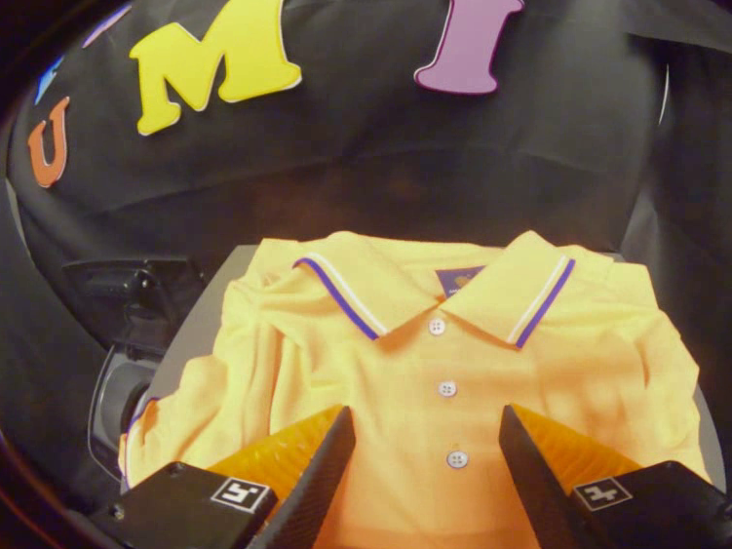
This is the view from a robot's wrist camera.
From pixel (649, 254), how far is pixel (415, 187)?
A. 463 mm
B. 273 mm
A. 463 mm
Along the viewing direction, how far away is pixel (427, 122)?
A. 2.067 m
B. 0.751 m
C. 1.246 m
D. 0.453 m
D. 0.453 m
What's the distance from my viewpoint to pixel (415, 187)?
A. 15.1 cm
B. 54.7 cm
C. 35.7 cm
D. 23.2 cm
B. 54.7 cm
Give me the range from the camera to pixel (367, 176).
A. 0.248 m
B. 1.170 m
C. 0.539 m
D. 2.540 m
C. 0.539 m
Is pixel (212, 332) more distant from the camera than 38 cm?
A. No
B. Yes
A. No
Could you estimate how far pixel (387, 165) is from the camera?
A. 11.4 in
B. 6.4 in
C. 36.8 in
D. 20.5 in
D. 20.5 in
